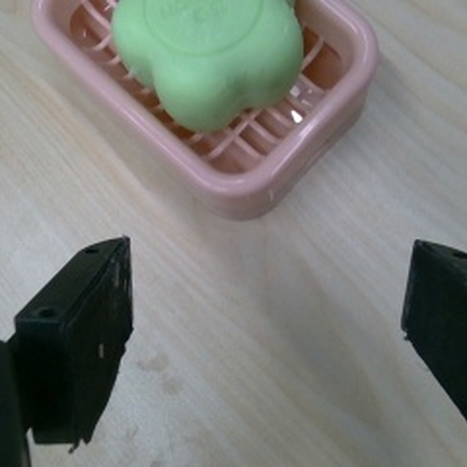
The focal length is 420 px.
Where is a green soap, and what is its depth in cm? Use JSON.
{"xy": [211, 51], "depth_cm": 13.0}
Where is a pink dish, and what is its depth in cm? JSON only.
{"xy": [222, 160], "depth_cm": 16.1}
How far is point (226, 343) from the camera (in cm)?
16.7
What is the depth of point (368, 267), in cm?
16.7
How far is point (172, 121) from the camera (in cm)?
15.7
